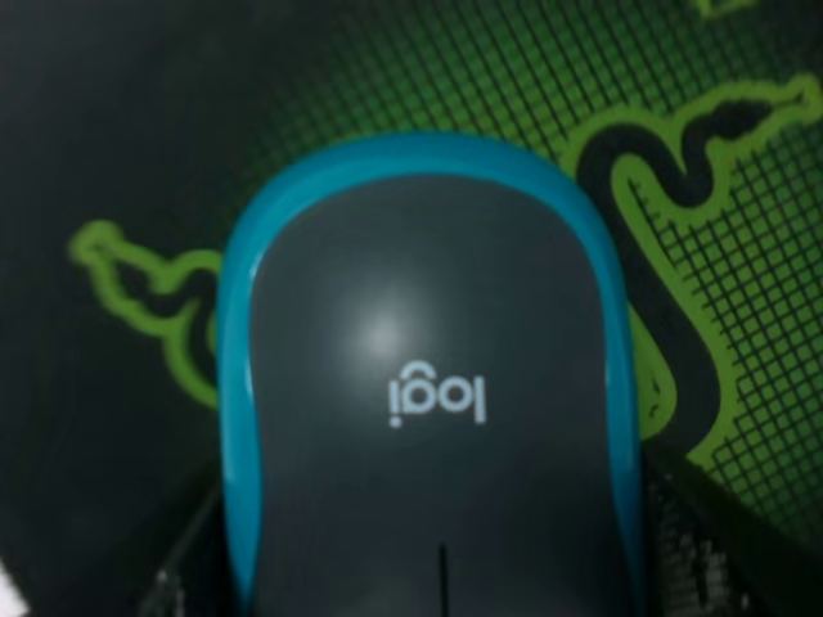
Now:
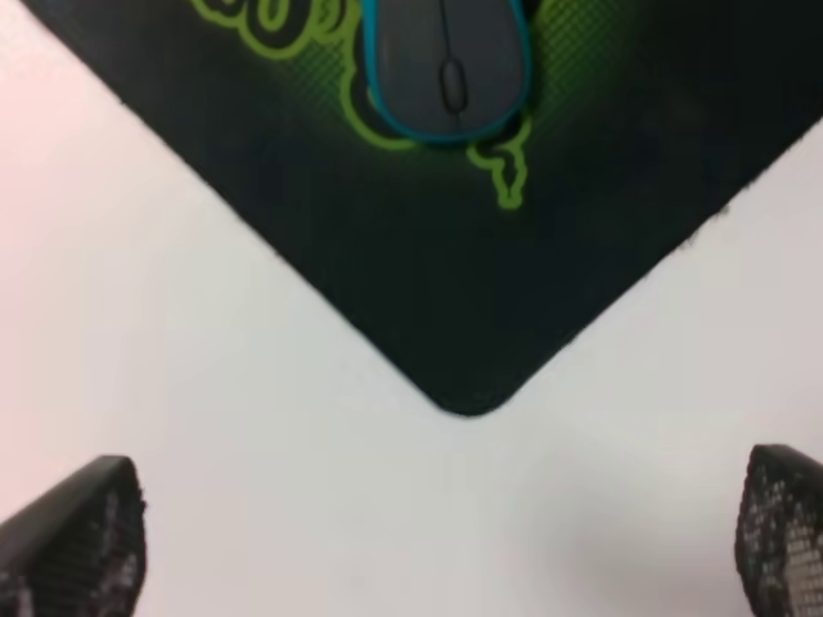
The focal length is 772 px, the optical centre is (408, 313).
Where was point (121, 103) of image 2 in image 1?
out of view
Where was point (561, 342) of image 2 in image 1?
out of view
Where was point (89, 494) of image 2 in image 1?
on the gripper
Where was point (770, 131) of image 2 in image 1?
out of view
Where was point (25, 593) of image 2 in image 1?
on the gripper
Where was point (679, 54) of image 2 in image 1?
out of view
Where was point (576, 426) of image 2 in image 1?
out of view
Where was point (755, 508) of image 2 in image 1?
on the gripper
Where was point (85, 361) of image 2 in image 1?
out of view
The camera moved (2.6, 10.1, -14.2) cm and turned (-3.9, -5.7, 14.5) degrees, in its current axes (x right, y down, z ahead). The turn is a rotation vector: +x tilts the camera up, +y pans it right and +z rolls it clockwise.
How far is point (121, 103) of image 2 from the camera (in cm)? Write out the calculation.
Same point in image 1: out of view, so can't triangulate
Depth by eye ≈ 28.9 cm
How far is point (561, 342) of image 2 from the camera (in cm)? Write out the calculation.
Same point in image 1: out of view, so can't triangulate
Depth by eye ≈ 29.7 cm
